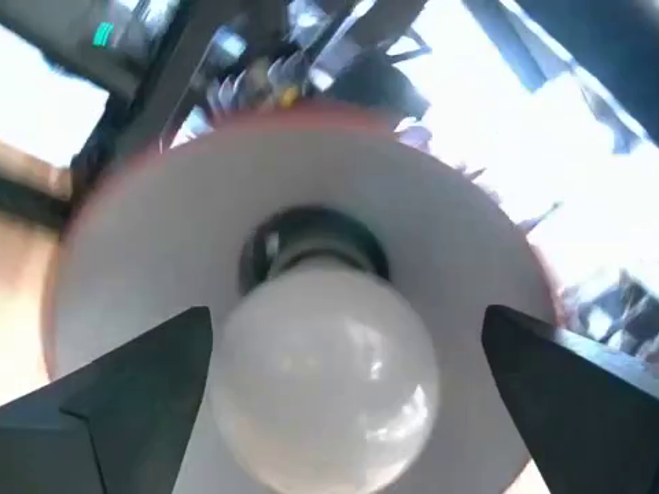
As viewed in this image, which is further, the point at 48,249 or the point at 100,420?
the point at 48,249

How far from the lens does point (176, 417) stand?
0.084 meters

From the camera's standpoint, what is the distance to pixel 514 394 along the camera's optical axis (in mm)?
95

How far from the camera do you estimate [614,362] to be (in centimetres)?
7.6

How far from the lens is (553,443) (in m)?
0.083

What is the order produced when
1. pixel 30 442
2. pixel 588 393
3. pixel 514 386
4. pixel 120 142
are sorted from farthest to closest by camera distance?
pixel 120 142
pixel 514 386
pixel 588 393
pixel 30 442

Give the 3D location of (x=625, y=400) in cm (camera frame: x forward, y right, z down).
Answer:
(6.7, 4.3, 2.2)

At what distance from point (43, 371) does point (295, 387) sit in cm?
41.2

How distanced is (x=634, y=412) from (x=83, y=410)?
0.253 ft

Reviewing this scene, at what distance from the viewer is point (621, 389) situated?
6.8 centimetres

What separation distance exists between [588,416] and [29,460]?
0.080 metres

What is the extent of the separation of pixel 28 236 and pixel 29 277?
2.73 inches

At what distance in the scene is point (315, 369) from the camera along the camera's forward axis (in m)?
0.117

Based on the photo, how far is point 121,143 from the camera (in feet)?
1.675

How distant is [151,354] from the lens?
0.254 ft

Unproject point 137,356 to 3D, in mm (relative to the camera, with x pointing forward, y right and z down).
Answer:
(76, -34, 19)

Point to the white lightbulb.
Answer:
(321,364)

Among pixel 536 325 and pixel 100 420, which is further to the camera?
pixel 536 325
